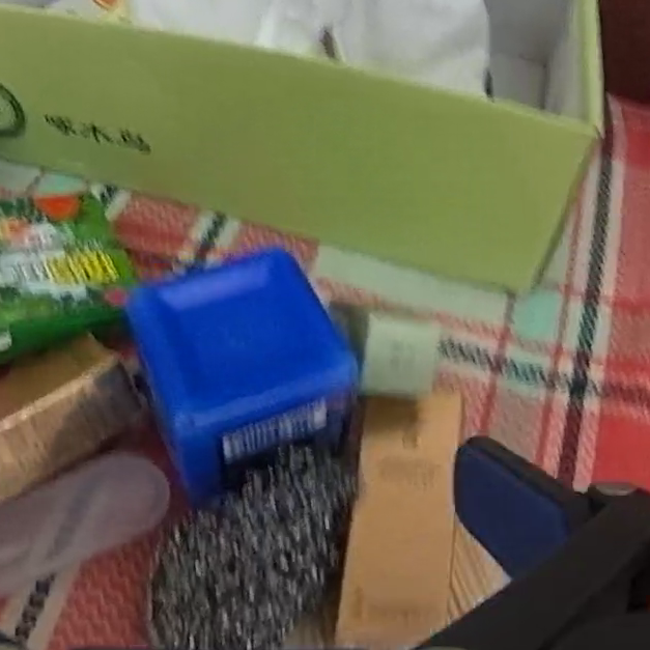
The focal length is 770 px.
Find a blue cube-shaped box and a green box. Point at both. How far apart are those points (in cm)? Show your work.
Blue cube-shaped box: at (246, 362), depth ≈ 21.1 cm
Green box: at (435, 179), depth ≈ 25.4 cm
Gap across the image ≈ 8.6 cm
Depth gap = 25.4 − 21.1 = 4.3 cm
Distance = √(gap across the image² + depth gap²) = √(8.6² + 4.3²) = 9.6 cm
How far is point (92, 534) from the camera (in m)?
0.233
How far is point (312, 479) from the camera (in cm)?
20.9
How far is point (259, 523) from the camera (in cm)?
20.2
